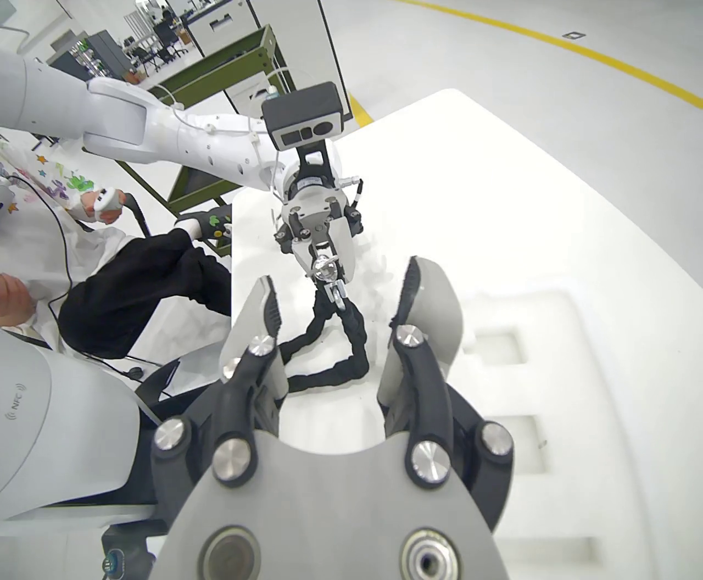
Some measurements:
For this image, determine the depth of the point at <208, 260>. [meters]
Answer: 0.715 m.
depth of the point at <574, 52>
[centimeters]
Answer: 139.3 cm.
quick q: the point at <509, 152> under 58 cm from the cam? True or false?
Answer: True.
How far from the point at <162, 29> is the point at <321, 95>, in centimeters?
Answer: 613.3 cm.
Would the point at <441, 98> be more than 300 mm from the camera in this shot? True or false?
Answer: True.
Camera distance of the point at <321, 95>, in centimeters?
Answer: 22.0 cm.
